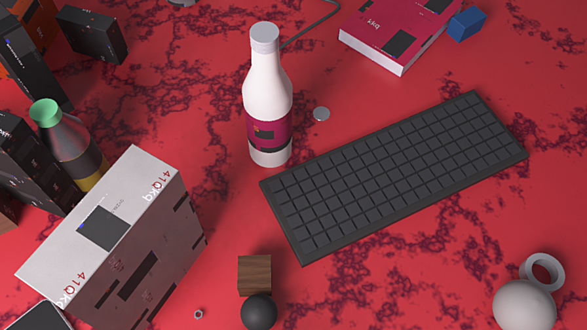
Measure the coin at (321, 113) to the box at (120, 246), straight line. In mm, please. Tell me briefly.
Roughly 387 millimeters in a straight line.
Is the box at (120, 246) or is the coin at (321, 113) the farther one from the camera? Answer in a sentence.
That would be the coin.
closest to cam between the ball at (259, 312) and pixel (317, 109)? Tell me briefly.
The ball at (259, 312).
